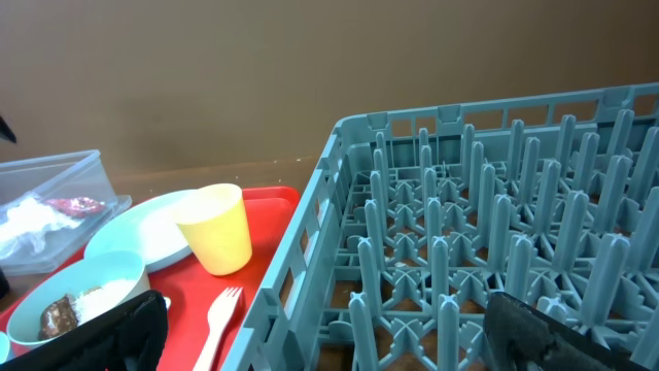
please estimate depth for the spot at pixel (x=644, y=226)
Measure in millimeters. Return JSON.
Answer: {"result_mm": 261}
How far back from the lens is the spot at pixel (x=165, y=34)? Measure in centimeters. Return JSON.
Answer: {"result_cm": 56.7}
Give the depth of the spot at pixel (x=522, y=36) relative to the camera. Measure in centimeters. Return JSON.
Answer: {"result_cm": 49.8}
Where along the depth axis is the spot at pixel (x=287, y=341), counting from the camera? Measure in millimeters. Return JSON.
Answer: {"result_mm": 223}
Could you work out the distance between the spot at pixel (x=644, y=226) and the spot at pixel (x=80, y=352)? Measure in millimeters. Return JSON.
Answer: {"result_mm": 357}
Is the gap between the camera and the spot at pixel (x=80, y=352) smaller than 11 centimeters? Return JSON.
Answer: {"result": true}
